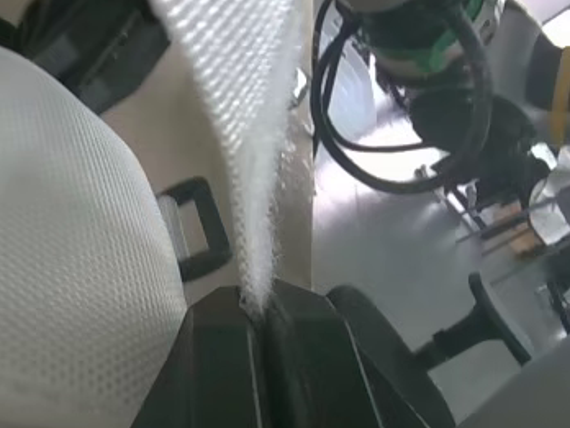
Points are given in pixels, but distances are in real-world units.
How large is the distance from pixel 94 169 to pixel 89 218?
0.017 m

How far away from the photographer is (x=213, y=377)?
64 mm

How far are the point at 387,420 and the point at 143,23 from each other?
0.455 feet

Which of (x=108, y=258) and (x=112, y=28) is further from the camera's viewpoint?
(x=112, y=28)

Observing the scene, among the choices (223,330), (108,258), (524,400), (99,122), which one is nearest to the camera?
(223,330)

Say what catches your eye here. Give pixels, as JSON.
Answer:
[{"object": "white strap", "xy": [226, 71]}]

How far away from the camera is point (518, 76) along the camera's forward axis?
0.356 metres

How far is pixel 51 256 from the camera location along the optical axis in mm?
91

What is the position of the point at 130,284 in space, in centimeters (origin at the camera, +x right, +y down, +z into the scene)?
(-2.4, 1.1, 9.7)

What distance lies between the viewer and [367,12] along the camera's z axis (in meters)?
0.305

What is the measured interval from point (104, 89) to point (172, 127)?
0.137 meters

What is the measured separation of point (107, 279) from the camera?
0.094 m

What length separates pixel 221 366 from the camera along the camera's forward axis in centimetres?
6.6

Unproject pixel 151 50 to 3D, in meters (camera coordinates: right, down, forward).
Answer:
(-0.037, -0.045, 0.178)

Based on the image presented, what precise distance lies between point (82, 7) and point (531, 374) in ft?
0.847

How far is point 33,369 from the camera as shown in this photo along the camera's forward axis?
75 mm

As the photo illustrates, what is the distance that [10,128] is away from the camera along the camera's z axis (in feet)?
0.363

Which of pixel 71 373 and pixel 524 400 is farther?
pixel 524 400
